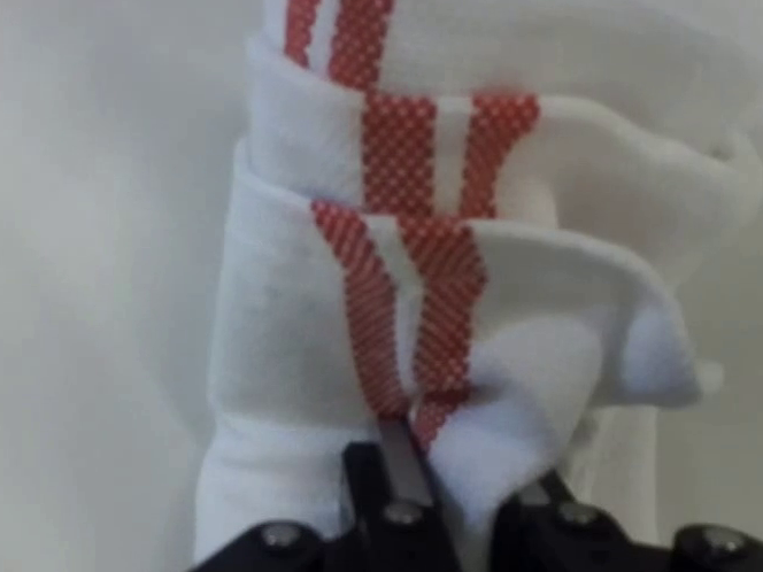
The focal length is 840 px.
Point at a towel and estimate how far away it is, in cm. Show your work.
Pixel: (302, 327)
Opposite edges: (223, 253), (678, 304)
Apparent size = √((678 − 223)² + (304 − 253)²) = 458 px
Physical size ≈ 7.5 cm
Distance = focal length × physical size / apparent size = 840 × 7.5 / 458 = 13.8 cm
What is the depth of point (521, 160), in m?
0.131
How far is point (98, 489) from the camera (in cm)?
18.9
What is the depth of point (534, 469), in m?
0.137
